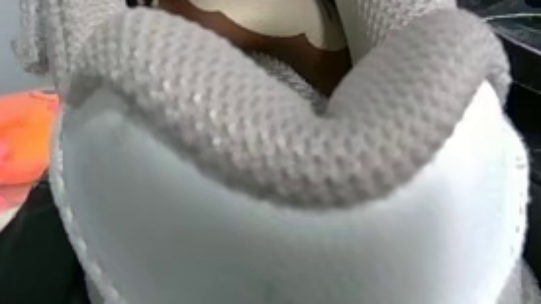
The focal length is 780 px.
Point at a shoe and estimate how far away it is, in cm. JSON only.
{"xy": [289, 173], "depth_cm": 5.5}
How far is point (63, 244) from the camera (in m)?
0.070
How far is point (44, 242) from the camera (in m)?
0.071
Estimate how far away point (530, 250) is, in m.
0.071
